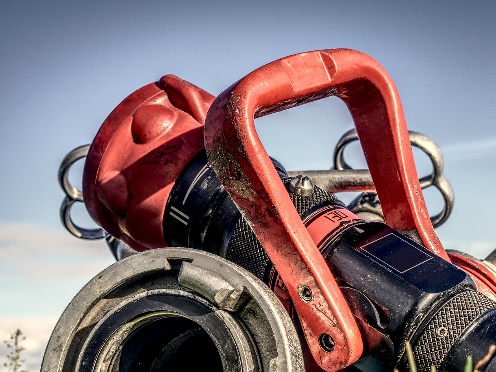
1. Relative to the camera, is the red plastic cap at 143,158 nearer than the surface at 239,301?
no
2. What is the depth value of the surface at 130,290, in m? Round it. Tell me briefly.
Seen from the camera, the surface at 130,290 lies at a depth of 0.46 m.
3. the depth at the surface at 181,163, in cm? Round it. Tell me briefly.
The surface at 181,163 appears at a camera distance of 50 cm.
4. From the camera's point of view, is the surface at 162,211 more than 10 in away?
yes
